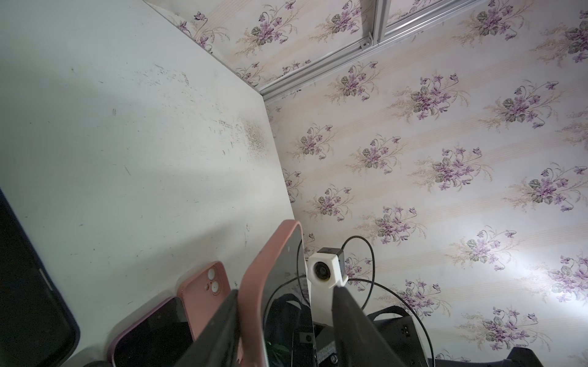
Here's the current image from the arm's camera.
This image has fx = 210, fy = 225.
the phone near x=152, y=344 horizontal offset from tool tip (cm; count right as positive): -13.0
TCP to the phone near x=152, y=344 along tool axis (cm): 4.6
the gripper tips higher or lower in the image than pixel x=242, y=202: lower
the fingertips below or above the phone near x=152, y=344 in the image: above
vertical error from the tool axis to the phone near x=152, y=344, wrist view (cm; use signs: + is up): -12.9
